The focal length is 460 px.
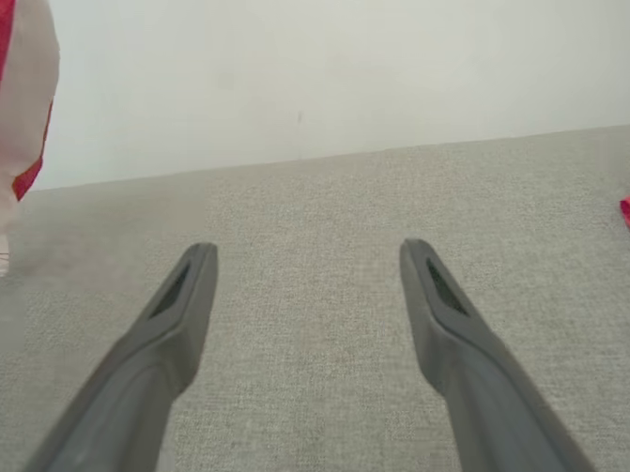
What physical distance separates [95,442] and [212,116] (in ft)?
2.028

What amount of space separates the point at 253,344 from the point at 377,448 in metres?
0.086

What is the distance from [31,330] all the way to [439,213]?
0.276m

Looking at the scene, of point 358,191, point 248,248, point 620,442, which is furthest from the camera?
point 358,191

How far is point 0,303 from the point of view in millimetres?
316

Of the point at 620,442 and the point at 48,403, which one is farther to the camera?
the point at 48,403

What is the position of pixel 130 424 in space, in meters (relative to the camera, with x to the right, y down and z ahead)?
(-0.027, 0.028, 0.067)

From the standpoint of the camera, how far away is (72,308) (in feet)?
0.977

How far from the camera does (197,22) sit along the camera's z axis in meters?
0.579

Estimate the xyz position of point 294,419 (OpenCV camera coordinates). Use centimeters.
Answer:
(-0.9, 8.2, 20.5)

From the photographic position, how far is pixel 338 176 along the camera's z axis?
1.327 feet

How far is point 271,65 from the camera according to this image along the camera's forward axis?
1.947ft

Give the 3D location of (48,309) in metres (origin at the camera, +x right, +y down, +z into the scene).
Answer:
(-0.175, 0.048, 0.303)

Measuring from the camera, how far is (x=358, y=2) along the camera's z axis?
543 millimetres

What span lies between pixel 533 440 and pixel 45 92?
0.336 m

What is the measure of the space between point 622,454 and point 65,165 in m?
0.760

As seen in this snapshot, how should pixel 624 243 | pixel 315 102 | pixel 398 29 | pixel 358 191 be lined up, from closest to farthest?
pixel 624 243 < pixel 358 191 < pixel 398 29 < pixel 315 102

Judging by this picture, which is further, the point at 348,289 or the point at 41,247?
the point at 41,247

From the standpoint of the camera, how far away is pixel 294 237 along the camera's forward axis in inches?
12.73

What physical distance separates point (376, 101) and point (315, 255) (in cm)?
36.3

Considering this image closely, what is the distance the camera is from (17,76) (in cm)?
27.8

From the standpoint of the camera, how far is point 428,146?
449mm

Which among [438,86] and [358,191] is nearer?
[358,191]
